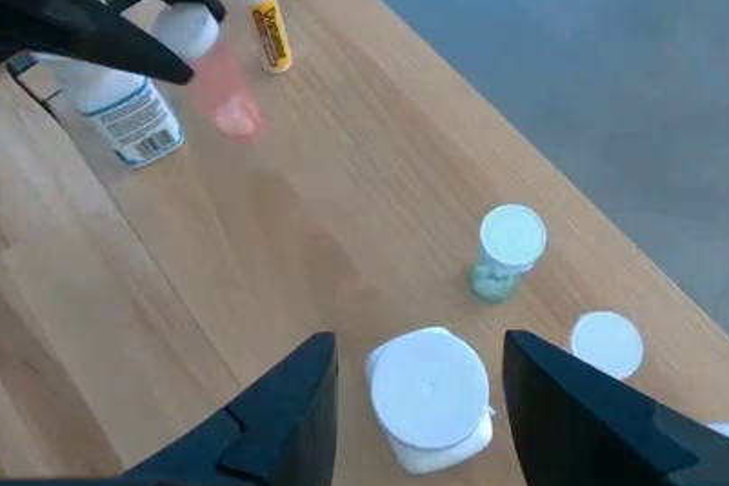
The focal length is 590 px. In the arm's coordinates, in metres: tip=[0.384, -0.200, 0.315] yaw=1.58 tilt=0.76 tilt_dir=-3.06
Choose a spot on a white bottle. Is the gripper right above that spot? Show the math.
White bottle: at (429, 399)
Spot straight below the gripper: (427, 419)
Error right in the image ~ 0.001 m
Error up in the image ~ 0.007 m
Image right, in the arm's axes = (cos(yaw), sin(yaw)) = (cos(1.58), sin(1.58)) = (-0.009, 1.000)
Image up, in the arm's axes = (-sin(yaw), cos(yaw)) = (-1.000, -0.009)
Move = error right * image right + error up * image up = 0.001 * (-0.009, 1.000) + 0.007 * (-1.000, -0.009) = (-0.007, 0.001) m
Goal = tip + move = (0.384, -0.200) + (-0.007, 0.001) = (0.377, -0.199) m
Length of the move = sqrt((-0.007)**2 + 0.001**2) = 0.007 m
Lined up (within 0.02 m)? 0.007 < 0.02, so yes
